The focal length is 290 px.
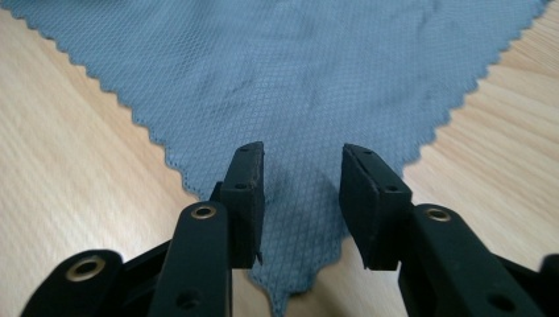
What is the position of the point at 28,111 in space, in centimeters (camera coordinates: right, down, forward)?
(-11.3, -2.1, 12.8)

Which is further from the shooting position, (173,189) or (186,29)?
(186,29)

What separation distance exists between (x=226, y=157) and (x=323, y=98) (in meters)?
0.053

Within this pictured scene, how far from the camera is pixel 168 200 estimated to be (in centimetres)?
10.9

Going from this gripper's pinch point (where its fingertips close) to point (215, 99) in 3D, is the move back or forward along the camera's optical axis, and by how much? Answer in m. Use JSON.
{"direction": "forward", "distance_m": 0.020}

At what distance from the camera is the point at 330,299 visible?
9.4cm

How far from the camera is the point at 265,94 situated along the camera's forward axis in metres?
0.134

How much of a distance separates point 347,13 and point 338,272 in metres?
0.140

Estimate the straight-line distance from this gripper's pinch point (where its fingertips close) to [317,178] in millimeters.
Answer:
7

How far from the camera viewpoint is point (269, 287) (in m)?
0.095

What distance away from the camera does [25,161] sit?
0.381ft

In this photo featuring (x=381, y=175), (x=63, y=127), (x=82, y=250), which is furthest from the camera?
(x=63, y=127)

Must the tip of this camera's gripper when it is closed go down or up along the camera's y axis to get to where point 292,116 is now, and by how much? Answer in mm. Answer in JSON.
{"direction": "up", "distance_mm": 25}

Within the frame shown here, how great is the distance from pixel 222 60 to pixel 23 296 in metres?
0.121

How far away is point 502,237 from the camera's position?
104 millimetres

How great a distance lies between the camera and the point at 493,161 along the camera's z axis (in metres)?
0.119

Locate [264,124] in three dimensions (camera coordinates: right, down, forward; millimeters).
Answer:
(-6, -15, 126)

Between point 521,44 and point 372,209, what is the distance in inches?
6.14

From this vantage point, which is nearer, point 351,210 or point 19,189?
point 351,210

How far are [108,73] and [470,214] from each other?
0.562 feet

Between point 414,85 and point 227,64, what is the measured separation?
93 millimetres

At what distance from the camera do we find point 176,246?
2.23 inches

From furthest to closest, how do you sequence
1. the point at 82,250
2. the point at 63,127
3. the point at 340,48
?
the point at 340,48 > the point at 63,127 > the point at 82,250

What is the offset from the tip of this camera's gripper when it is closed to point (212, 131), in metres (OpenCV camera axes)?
(-0.037, -0.018, 0.012)

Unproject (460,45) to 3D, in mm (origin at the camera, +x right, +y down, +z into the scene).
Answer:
(98, -61, 153)

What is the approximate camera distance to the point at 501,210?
10.9cm
